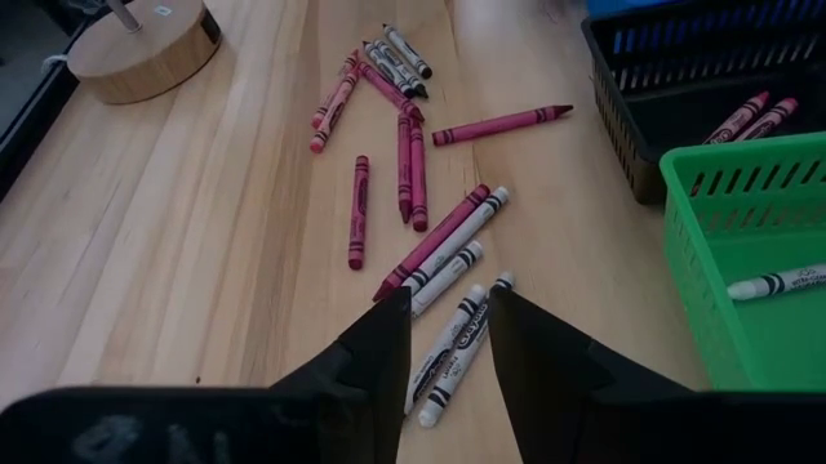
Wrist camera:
Question: Please estimate how far the green tray near [746, 226] lies ahead of the gripper tips along its pointing axis. [centimeters] Leave out the unit.
Answer: 9

Question: How far does the camera sit from the white crayon near [471, 340], in centimeters? Leave out the unit.
Answer: 20

Question: can u tell if the white crayon near [471, 340] is left or right of gripper
Answer: right

Question: Before grasping the green tray near [746, 226], should you move the gripper right? Return a boolean.
Answer: true

Question: In the wrist-mounted camera's picture, how far above or below the tool's aim does the white crayon near [471, 340] appear, in centimeters? Leave out the unit. Positive means down.
Answer: +6

